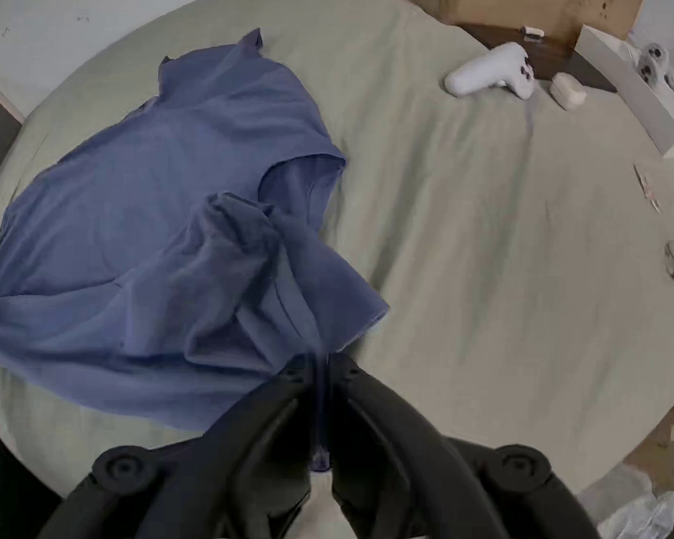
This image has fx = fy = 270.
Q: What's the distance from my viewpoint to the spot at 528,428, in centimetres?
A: I'd say 14.1cm.
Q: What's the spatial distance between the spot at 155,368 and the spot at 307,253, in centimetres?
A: Approximately 13.1cm.
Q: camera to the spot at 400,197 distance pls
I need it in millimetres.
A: 198mm.
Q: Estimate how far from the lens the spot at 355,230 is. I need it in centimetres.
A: The spot at 355,230 sits about 19.3cm away.
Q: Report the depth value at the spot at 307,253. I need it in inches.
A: 6.2in.
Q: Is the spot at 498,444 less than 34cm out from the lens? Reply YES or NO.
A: YES
